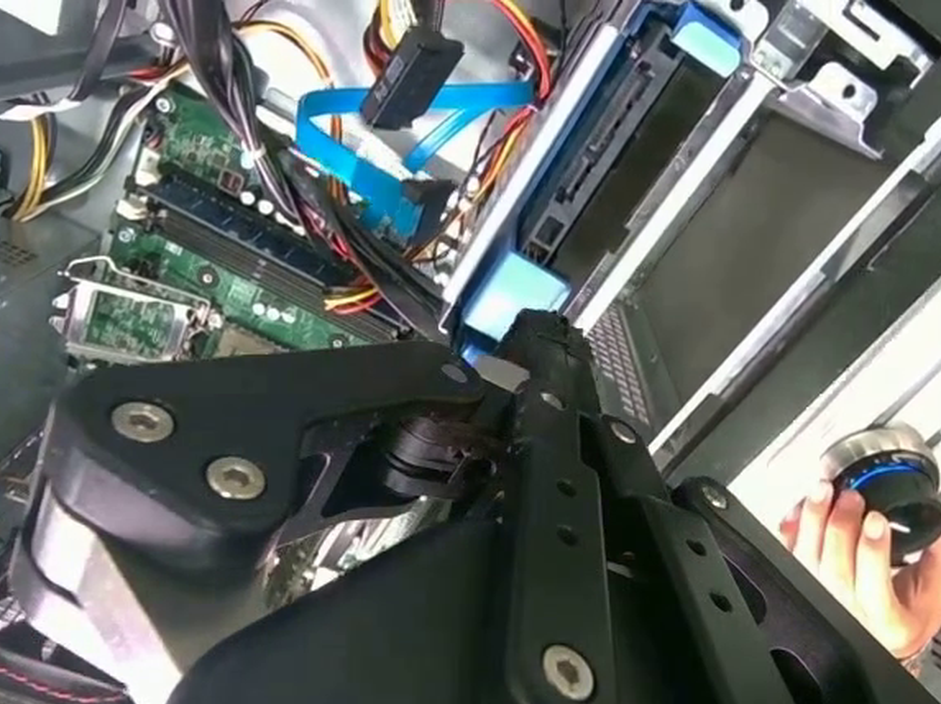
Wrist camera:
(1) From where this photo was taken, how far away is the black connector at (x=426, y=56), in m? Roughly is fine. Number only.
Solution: 0.14
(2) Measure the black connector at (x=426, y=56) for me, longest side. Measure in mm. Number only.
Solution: 24
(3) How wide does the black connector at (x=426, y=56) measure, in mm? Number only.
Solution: 13
